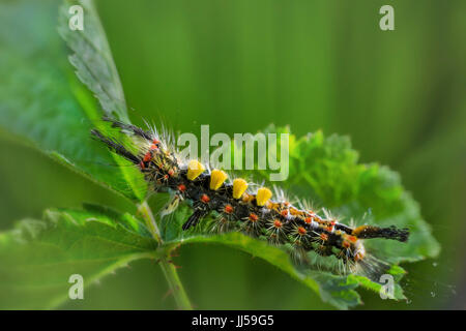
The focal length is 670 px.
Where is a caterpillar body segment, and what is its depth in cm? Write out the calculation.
Location: (244, 202)
Opposite edges: (92, 133), (375, 264)
Size in pixels = sqrt((375 - 92)**2 + (264 - 133)**2) = 312 px
Actual size ~ 3.2 cm
Distance = focal length * actual size / size in pixels = 670 * 3.2 / 312 = 6.9 cm
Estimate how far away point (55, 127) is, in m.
0.066
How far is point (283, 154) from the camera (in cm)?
6.7
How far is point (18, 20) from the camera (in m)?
0.074
